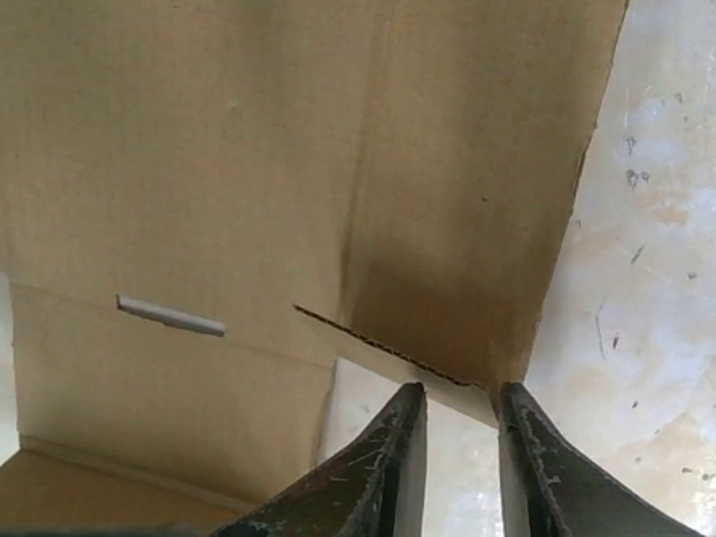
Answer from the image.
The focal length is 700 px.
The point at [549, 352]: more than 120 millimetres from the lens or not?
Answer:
Yes
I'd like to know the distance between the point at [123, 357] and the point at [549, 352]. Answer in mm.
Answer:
116
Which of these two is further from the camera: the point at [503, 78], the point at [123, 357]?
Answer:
point at [123, 357]
